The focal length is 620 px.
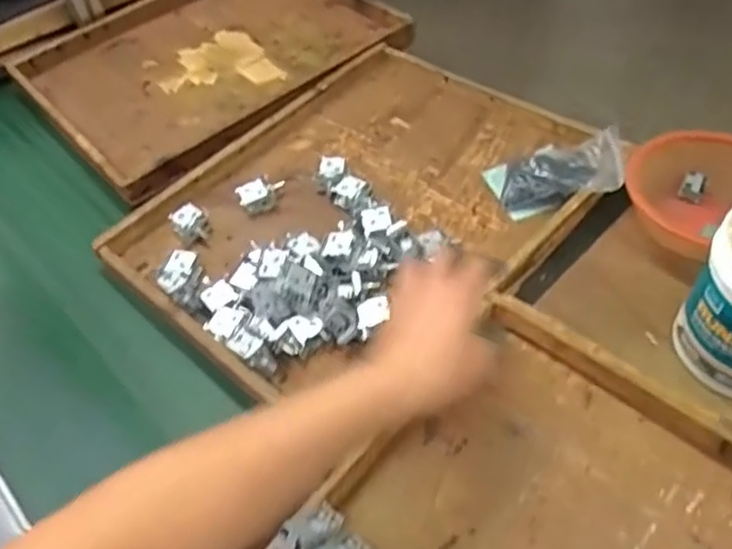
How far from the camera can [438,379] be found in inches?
16.40

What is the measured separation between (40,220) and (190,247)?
0.266m

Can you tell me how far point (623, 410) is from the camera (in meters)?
0.506

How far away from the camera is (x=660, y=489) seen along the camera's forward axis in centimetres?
47.1

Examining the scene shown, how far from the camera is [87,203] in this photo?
0.843 m

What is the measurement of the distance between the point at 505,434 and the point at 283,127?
490mm

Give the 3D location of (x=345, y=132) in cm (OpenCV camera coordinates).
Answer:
(-2.6, -18.4, 81.2)

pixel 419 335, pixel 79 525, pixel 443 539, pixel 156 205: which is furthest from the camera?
pixel 156 205

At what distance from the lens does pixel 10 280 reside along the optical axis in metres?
0.797

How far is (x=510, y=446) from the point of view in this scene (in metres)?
0.506

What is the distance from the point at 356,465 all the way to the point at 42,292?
1.687ft

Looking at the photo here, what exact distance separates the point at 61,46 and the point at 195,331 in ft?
2.007

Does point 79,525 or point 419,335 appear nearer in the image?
point 79,525

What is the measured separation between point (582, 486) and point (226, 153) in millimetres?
551

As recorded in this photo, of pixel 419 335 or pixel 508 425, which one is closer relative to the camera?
pixel 419 335

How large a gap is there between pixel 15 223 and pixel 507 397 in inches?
27.09

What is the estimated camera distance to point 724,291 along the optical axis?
1.545ft

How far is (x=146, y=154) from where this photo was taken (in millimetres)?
835

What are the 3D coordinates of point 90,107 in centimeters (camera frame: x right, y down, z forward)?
(-38.4, -23.4, 87.2)

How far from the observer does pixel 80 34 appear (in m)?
0.985

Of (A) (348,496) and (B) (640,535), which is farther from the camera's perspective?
(A) (348,496)

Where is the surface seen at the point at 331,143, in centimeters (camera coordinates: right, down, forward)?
(-4.5, -17.0, 80.6)

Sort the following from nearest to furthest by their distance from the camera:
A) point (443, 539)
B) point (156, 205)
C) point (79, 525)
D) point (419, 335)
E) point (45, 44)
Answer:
point (79, 525) < point (419, 335) < point (443, 539) < point (156, 205) < point (45, 44)
